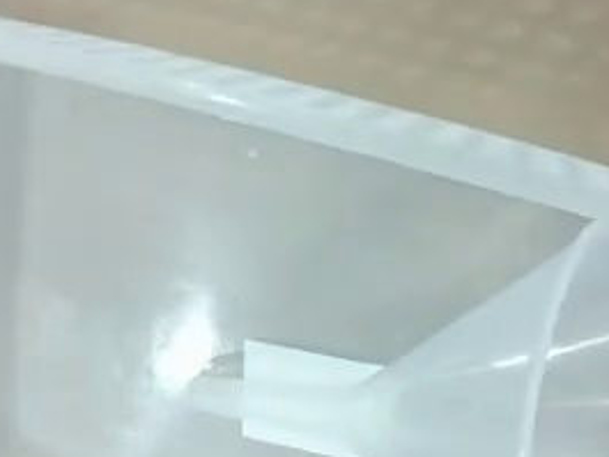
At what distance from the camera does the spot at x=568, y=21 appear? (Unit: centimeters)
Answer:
20.0 centimeters.
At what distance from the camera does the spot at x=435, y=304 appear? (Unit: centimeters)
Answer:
23.2 centimeters.
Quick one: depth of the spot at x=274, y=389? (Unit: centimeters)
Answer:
25.6 centimeters.
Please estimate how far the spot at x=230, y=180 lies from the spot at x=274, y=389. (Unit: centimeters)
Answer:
6.7 centimeters.
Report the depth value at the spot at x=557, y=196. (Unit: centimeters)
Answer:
14.4 centimeters.
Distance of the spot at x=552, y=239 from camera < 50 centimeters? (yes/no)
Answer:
Yes.
